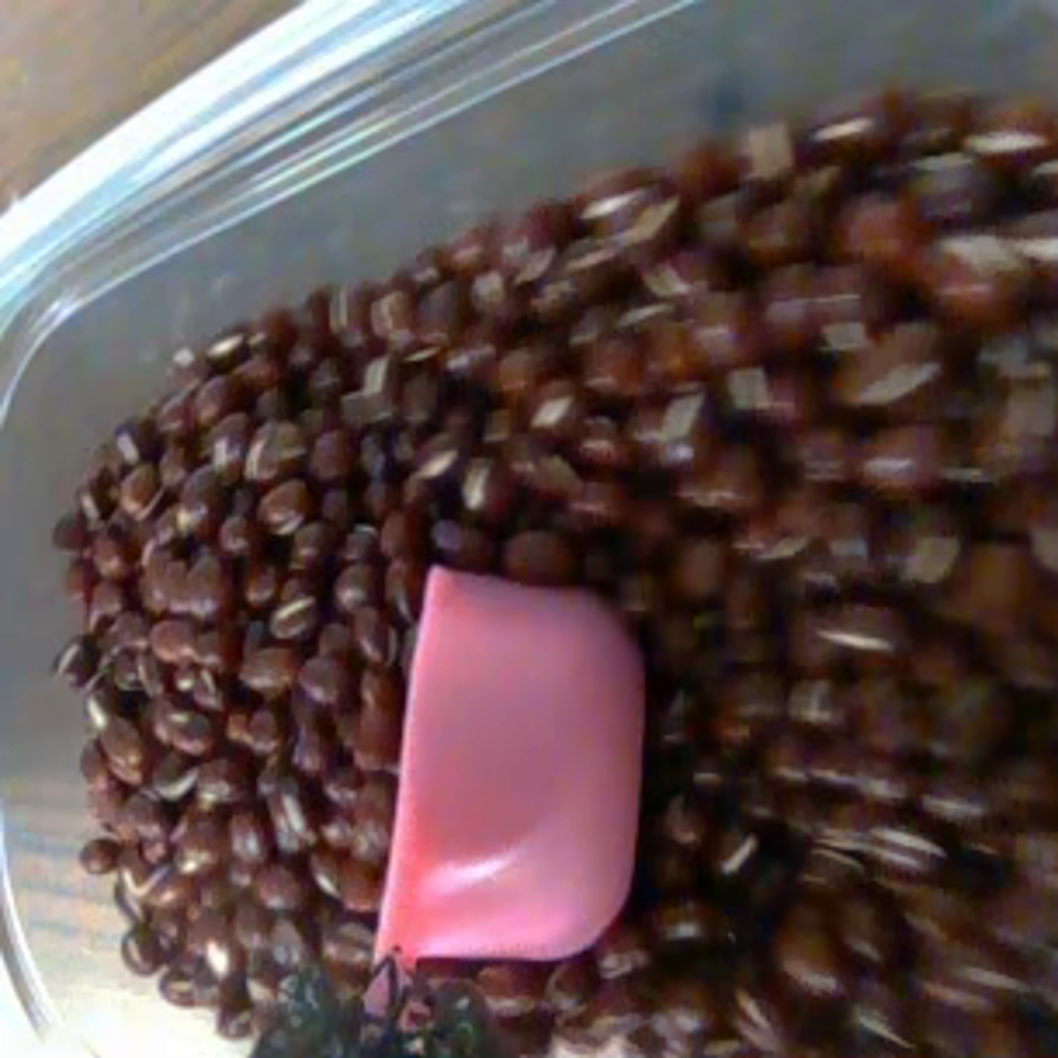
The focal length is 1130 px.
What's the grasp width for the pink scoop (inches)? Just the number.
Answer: 0.9
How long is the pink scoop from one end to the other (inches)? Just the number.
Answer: 1.4
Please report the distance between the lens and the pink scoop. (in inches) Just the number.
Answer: 4.3
